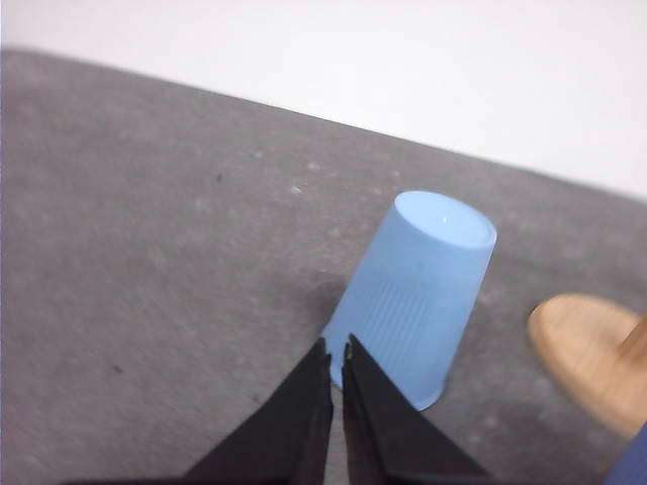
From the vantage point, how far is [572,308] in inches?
15.72

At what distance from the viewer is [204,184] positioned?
17.20 inches

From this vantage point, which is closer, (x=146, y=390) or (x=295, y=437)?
(x=295, y=437)

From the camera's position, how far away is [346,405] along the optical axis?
0.362ft

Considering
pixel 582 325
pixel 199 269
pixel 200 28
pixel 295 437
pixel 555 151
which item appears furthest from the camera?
pixel 555 151

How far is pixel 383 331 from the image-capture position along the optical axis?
0.247 metres

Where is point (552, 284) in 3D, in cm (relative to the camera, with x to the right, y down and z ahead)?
(21.2, 4.2, 45.3)

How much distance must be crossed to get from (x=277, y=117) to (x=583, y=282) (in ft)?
1.442

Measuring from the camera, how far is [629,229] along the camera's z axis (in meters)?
0.650

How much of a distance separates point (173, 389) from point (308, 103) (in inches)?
21.24

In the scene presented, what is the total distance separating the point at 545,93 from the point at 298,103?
0.373 metres

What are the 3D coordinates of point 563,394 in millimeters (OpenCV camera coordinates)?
(158, 106, 321)

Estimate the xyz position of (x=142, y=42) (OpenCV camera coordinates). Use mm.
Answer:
(-270, -277, 643)

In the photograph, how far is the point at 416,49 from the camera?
2.161 feet

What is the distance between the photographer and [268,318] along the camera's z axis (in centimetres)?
30.5

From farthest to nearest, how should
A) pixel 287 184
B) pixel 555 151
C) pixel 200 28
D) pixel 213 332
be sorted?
pixel 555 151, pixel 200 28, pixel 287 184, pixel 213 332

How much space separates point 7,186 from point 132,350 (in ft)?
0.647

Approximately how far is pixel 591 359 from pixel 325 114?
50.5 centimetres

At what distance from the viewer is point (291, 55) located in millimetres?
658

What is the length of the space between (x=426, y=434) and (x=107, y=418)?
0.192 m

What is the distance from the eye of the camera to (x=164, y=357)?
0.845ft

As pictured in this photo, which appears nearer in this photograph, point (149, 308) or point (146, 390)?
point (146, 390)
